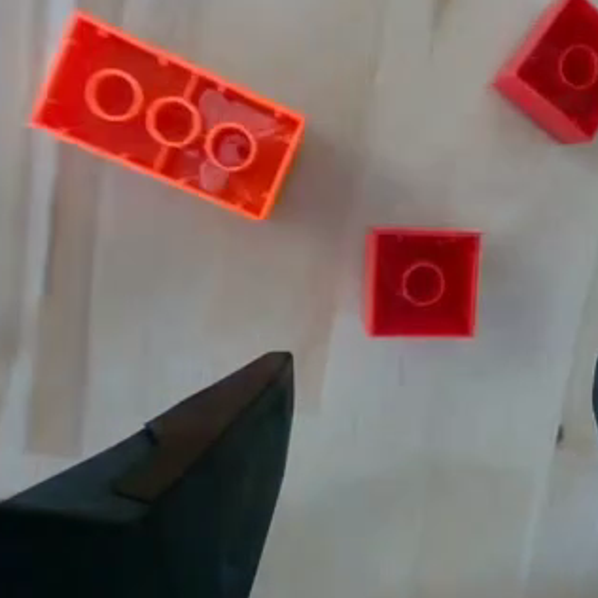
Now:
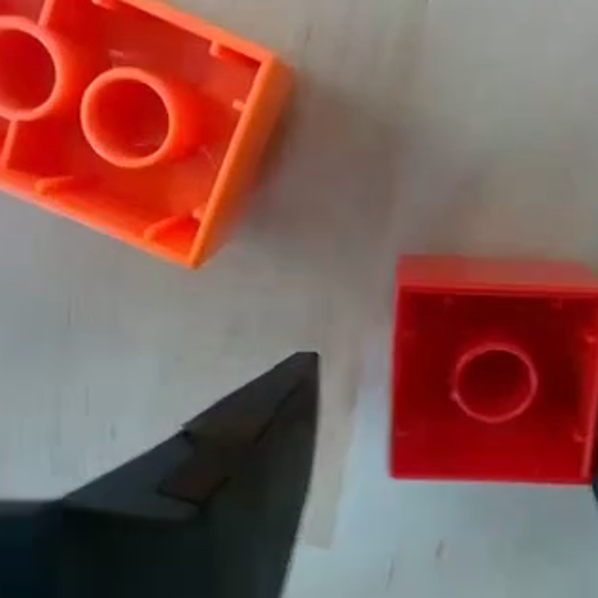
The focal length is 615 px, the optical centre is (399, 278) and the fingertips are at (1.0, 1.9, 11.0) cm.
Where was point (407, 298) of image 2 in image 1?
[377, 237]
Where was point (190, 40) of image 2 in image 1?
[261, 111]
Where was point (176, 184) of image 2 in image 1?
[246, 184]
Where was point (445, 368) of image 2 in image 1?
[398, 276]
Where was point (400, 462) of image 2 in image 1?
[376, 327]
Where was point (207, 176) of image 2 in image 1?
[268, 176]
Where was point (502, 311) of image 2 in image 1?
[425, 245]
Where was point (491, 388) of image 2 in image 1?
[421, 288]
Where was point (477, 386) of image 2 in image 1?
[414, 287]
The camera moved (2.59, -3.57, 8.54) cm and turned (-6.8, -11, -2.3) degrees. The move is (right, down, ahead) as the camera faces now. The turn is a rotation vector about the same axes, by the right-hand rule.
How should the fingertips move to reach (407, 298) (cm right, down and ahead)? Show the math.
Match in image 1: (377, 237)
Lens distortion: small
Without the rotation = (377, 237) rotated by (6.8, 11, 2.3) degrees = (500, 163)
Shift in y = 163 - 298 = -135 px
Pixels from centre = 163 - 278 = -115 px
Depth = (focal length × move down - pixels from centre × move ahead) / shift = (615 × (-3.57) - (-115) × 8.54) / (-135) = (-2195.55 - (-982.1)) / (-135) = -1213.45 / (-135) = 9.0 cm
Right of the camera = (x - centre x) × depth / focal length = (407 - 399) × 9.0 / 615 = 0.1 cm
Down from the camera = (y - centre y) × depth / focal length = (298 - 278) × 9.0 / 615 = 0.3 cm
Offset = (right, down, depth) - fingertips = (0.1, 0.3, 9.0) - (1.0, 1.9, 11.0) = (-0.9, -1.6, -2.0) cm
Between the fingers? no
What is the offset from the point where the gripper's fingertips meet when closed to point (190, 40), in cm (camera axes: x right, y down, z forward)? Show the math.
Match in image 1: (261, 111)
Lens distortion: small
Without the rotation = (261, 111) rotated by (6.8, 11, 2.3) degrees = (387, 31)
Shift in x = 387 - 190 = 197 px
Pixels from centre = 387 - 399 = -12 px
Depth = (focal length × move right - pixels from centre × move ahead) / shift = (615 × 2.59 - (-12) × 8.54) / 197 = (1592.85 - (-102.48)) / 197 = 1695.33 / 197 = 8.6 cm
Right of the camera = (x - centre x) × depth / focal length = (190 - 399) × 8.6 / 615 = -2.9 cm
Down from the camera = (y - centre y) × depth / focal length = (40 - 278) × 8.6 / 615 = -3.3 cm
Offset = (right, down, depth) - fingertips = (-2.9, -3.3, 8.6) - (1.0, 1.9, 11.0) = (-3.9, -5.2, -2.4) cm
Between the fingers? no
